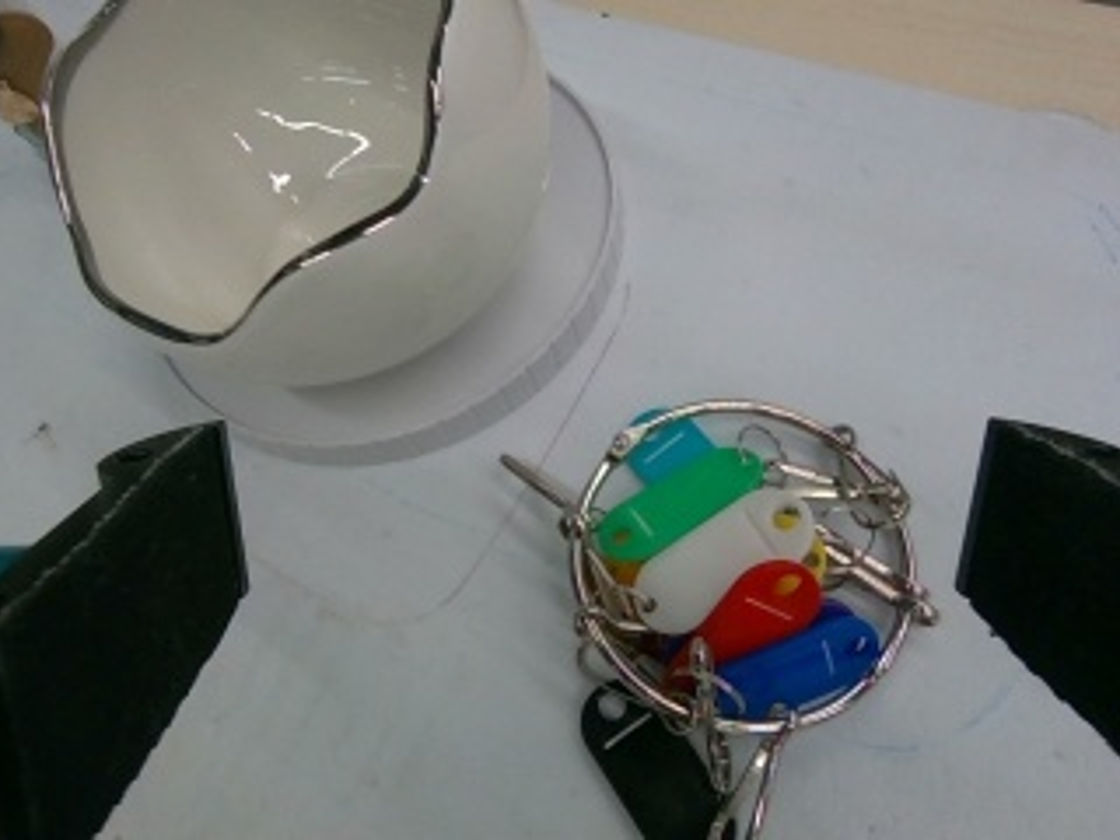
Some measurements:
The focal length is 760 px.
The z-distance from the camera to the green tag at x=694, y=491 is 20 cm.
